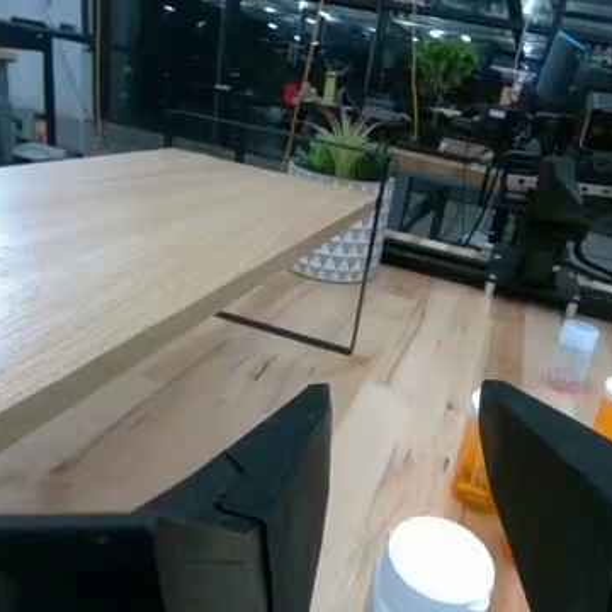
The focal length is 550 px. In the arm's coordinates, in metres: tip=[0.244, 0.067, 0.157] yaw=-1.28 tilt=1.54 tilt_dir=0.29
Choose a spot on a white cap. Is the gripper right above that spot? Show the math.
White cap: pixel (437, 561)
Spot straight below the gripper: (378, 517)
Gap right in the picture ≈ 0.035 m
Gap up in the picture ≈ 0.052 m (measured in the arm's xy plane; from this camera angle, the point appears below the landing spot)
Picture right, in the arm's axes = (cos(yaw), sin(yaw)) = (cos(-1.28), sin(-1.28)) = (0.287, -0.958)
Picture up, in the arm's axes = (-sin(yaw), cos(yaw)) = (0.958, 0.287)
Move = gap right × picture right + gap up × picture up = 0.035 × (0.287, -0.958) + 0.052 × (0.958, 0.287) = (0.060, -0.019) m
New position = tip + move = (0.244, 0.067) + (0.060, -0.019) = (0.304, 0.048) m
Length of the move = √(0.060² + (-0.019)²) = 0.063 m
Lined up (within 0.02 m)? 0.063 ≥ 0.02, so no
